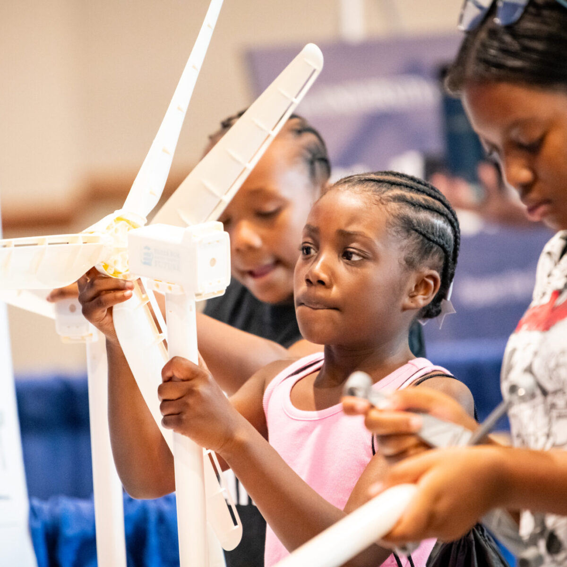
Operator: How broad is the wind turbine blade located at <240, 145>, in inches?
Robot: 1.9 in
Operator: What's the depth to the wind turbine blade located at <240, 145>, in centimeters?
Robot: 139.7 cm
